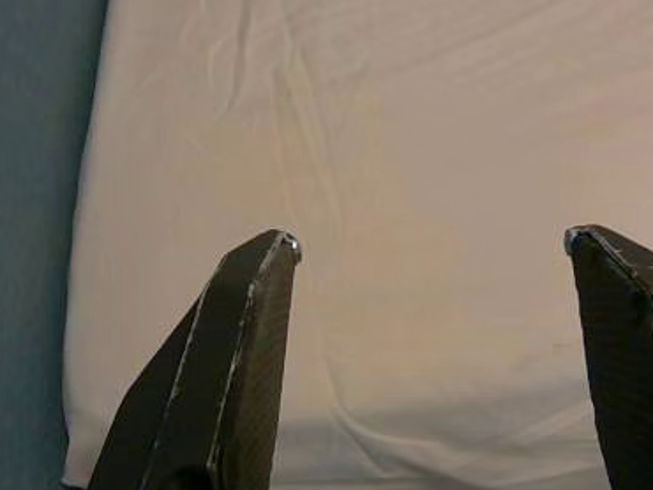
i need the depth for point 212,148
(Unit: millimetres) 490
i need the depth for point 184,14
(Unit: millimetres) 577
i need the depth for point 382,256
(Unit: millimetres) 412
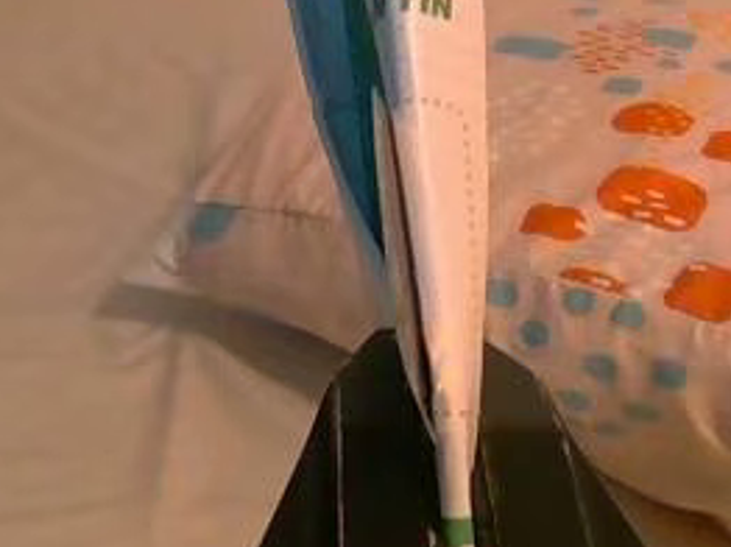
i need the depth for point 514,411
(Unit: millimetres) 85
i need the depth for point 350,498
(Unit: millimetres) 77
i need the depth for point 216,517
(Unit: millimetres) 569
